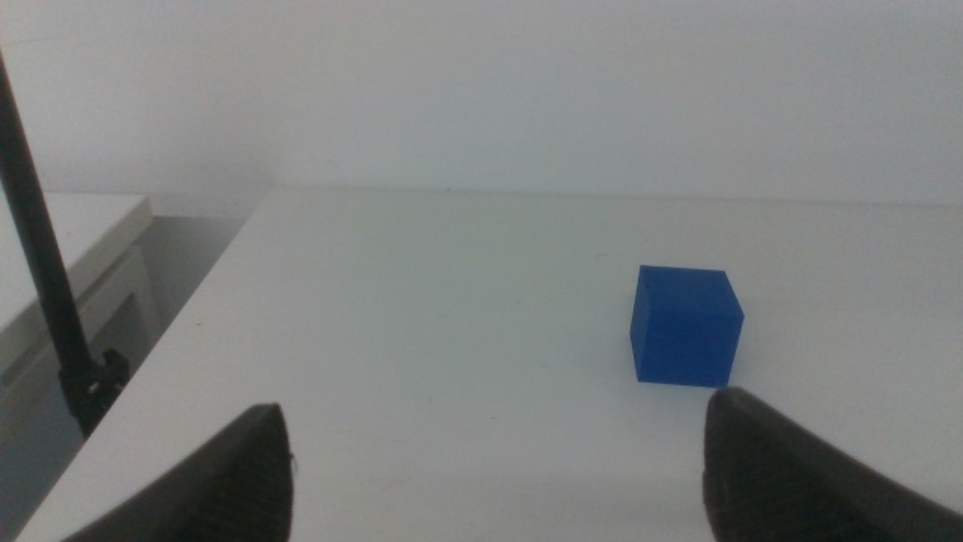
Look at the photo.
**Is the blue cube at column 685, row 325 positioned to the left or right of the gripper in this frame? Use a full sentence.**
To center on the blue cube at column 685, row 325, the arm must translate right.

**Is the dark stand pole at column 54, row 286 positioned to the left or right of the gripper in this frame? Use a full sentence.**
To center on the dark stand pole at column 54, row 286, the arm must translate left.

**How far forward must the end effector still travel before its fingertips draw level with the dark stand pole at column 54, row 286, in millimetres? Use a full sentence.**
Projected onto the approach axis, the distance from the fingertips to the dark stand pole at column 54, row 286 comes to 266 mm.

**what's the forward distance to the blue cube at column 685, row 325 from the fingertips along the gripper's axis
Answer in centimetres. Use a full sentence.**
The gripper's remaining advance to be level with the blue cube at column 685, row 325 is 23.2 cm.

